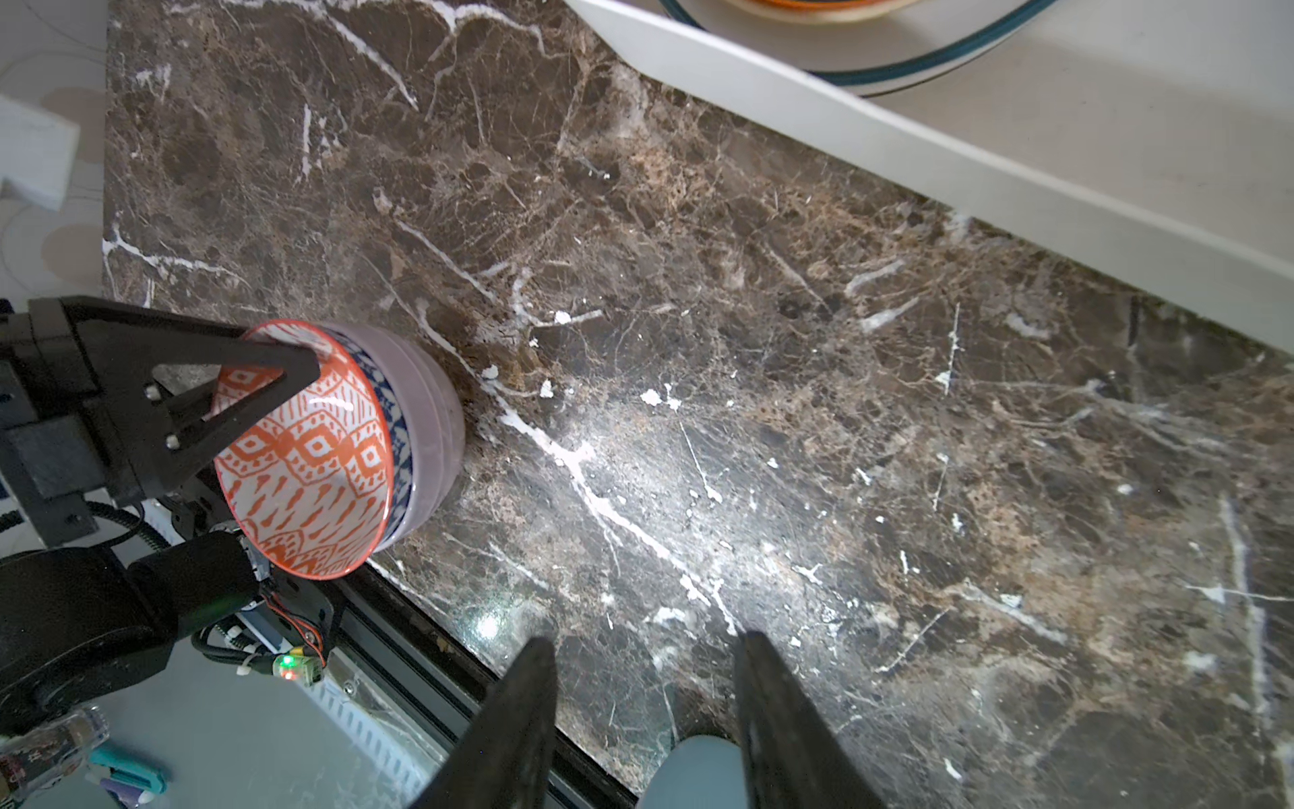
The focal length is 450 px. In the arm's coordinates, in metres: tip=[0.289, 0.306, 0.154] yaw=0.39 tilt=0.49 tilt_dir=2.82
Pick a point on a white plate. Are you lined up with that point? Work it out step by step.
White plate: pixel (945, 63)
Spot straight below the gripper: (748, 466)
Gap right in the image: about 0.063 m
Gap up in the image: about 0.140 m
Image right, in the arm's axes = (cos(yaw), sin(yaw)) = (cos(0.39), sin(0.39)) = (0.925, 0.380)
Image up, in the arm's axes = (-sin(yaw), cos(yaw)) = (-0.380, 0.925)
Move = gap right * image right + gap up * image up = 0.063 * (0.925, 0.380) + 0.140 * (-0.380, 0.925) = (0.005, 0.153) m
New position = tip + move = (0.289, 0.306) + (0.005, 0.153) = (0.294, 0.459) m
Length of the move = sqrt(0.005^2 + 0.153^2) = 0.153 m
Lined up (within 0.02 m)? 0.153 >= 0.02, so no
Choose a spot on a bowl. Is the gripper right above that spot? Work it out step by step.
Bowl: pixel (315, 449)
Spot straight below the gripper: (748, 466)
Gap right in the image: about -0.244 m
Gap up in the image: about -0.002 m
Image right, in the arm's axes = (cos(yaw), sin(yaw)) = (cos(0.39), sin(0.39)) = (0.925, 0.380)
Image up, in the arm's axes = (-sin(yaw), cos(yaw)) = (-0.380, 0.925)
Move = gap right * image right + gap up * image up = -0.244 * (0.925, 0.380) + (-0.002) * (-0.380, 0.925) = (-0.225, -0.095) m
New position = tip + move = (0.289, 0.306) + (-0.225, -0.095) = (0.064, 0.211) m
Length of the move = sqrt((-0.225)^2 + (-0.095)^2) = 0.244 m
Lined up (within 0.02 m)? 0.244 >= 0.02, so no
